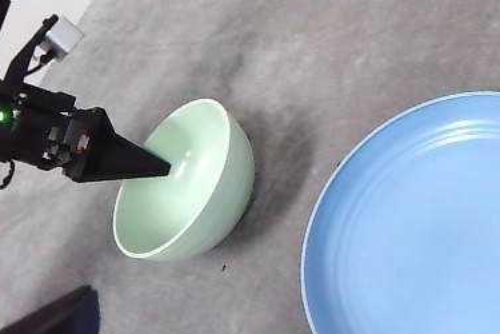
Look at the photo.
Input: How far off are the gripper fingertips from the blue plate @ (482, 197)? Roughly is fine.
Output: 269 millimetres
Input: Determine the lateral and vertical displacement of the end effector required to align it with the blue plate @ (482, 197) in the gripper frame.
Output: 101 millimetres to the right, 85 millimetres down
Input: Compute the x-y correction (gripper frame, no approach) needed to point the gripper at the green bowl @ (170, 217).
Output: 126 millimetres to the left, 159 millimetres down
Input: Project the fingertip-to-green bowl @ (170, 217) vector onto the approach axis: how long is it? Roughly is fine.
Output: 354 millimetres
